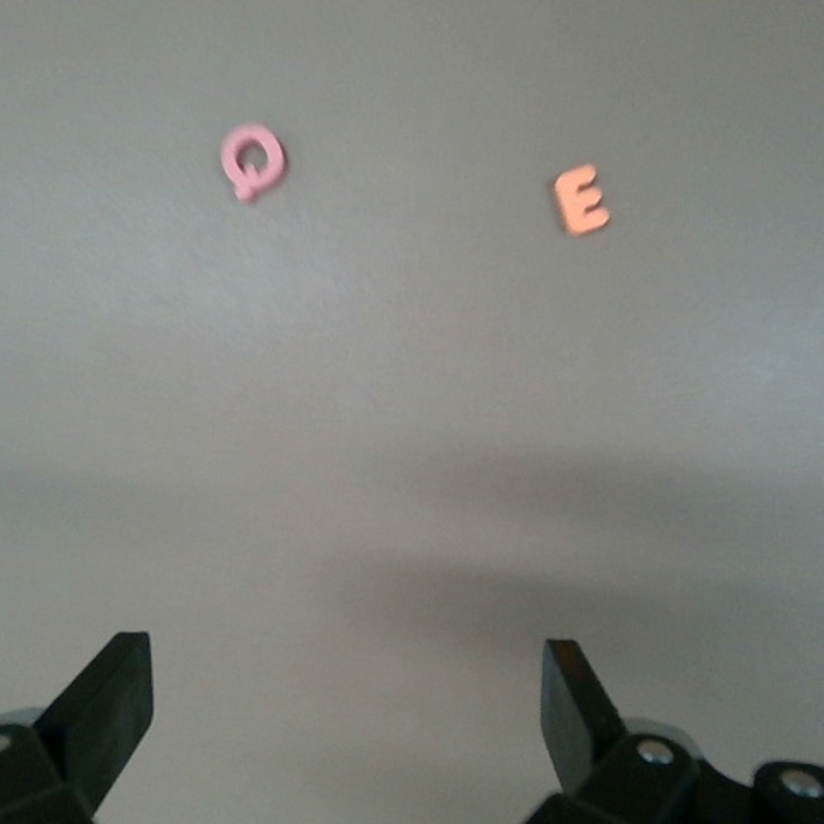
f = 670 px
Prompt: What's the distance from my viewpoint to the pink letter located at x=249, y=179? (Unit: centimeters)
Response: 35.2 cm.

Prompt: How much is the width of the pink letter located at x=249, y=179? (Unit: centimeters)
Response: It's about 3.3 cm across.

